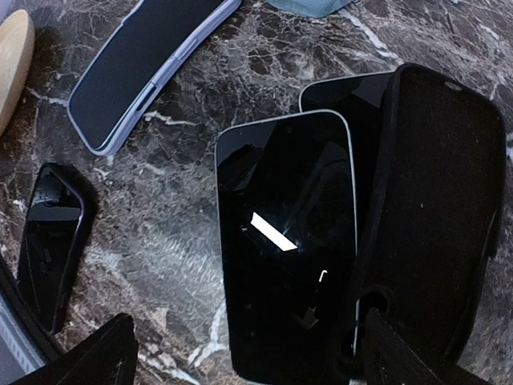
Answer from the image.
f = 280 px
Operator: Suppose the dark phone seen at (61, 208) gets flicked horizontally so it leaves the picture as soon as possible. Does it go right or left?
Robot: left
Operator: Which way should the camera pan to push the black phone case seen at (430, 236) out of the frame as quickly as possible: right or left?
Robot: left
